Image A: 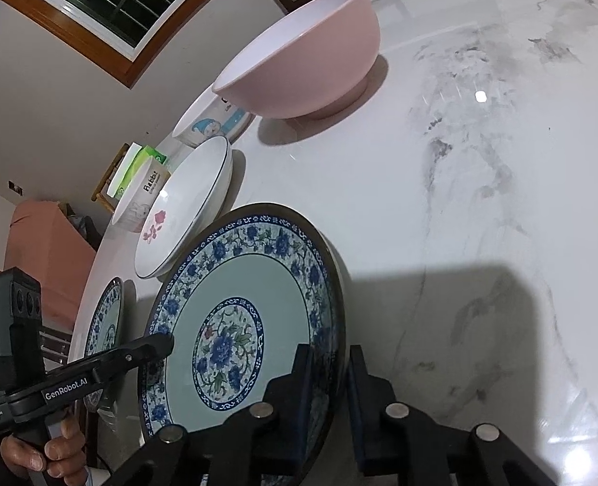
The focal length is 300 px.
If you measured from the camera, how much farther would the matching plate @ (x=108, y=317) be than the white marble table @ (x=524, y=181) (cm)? The matching plate @ (x=108, y=317) is 27 centimeters farther back.
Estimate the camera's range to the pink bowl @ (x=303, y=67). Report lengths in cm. I'd estimate 16 centimeters.
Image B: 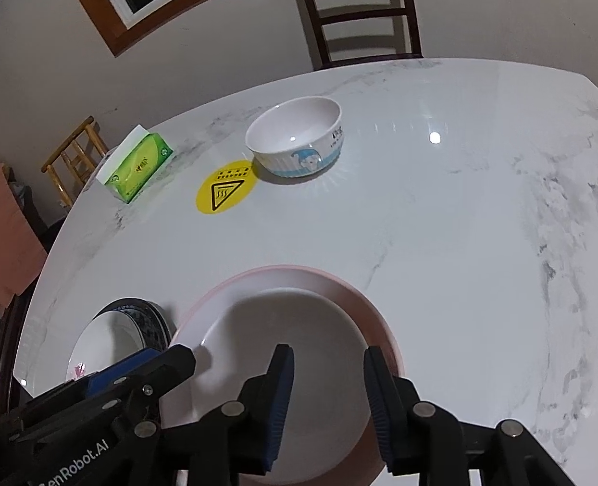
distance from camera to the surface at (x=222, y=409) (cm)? The depth is 7 centimeters.
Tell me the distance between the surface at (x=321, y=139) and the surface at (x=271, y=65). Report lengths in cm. Around 98 centimeters.
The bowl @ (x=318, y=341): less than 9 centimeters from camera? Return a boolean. False
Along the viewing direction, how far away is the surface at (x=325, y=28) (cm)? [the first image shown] About 14 centimeters.
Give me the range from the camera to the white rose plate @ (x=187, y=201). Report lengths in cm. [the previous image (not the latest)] I'd say 34 centimeters.
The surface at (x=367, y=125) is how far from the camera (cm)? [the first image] The surface at (x=367, y=125) sits about 20 centimeters away.
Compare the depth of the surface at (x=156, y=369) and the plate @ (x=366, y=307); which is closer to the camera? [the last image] The surface at (x=156, y=369), it seems.
